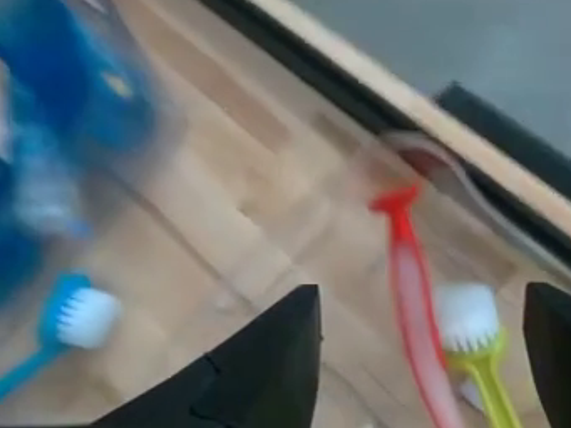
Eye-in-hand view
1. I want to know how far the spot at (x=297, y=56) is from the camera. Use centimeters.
39.7
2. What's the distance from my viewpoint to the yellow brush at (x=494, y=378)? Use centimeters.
26.3
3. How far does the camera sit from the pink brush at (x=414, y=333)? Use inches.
10.3
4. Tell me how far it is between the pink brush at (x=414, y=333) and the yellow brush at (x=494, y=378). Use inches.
2.0
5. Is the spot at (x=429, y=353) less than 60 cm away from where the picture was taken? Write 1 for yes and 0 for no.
1
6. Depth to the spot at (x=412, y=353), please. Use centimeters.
26.1
